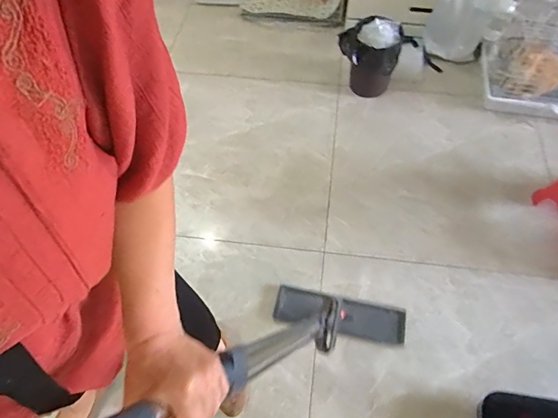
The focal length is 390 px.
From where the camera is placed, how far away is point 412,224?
49.99 inches

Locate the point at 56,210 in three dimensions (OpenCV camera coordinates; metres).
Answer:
(-0.125, 0.001, 0.222)

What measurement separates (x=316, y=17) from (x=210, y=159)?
90.9 centimetres

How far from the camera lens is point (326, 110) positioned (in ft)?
5.110

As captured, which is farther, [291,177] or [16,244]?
[291,177]

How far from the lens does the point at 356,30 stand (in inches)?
54.75

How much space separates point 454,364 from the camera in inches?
41.25

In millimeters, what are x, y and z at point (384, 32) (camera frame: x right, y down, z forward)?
(372, -622, 1345)

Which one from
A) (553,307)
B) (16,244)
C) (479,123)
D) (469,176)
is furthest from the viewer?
(479,123)

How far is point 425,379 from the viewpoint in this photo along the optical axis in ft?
3.436

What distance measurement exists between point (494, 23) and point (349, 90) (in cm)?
59.8

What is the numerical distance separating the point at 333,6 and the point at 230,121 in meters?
0.744

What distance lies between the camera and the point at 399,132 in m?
1.469

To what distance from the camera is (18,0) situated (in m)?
0.167

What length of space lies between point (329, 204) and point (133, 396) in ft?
3.360

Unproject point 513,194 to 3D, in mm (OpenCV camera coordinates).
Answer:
(815, -50, 1309)

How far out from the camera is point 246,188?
1.402 metres

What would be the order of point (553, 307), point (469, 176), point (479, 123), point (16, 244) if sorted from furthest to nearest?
1. point (479, 123)
2. point (469, 176)
3. point (553, 307)
4. point (16, 244)

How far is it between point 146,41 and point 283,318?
987mm

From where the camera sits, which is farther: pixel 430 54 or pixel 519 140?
pixel 430 54

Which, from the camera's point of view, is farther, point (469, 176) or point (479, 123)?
point (479, 123)

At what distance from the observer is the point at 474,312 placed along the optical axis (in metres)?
1.103

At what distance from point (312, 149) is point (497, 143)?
0.693 metres
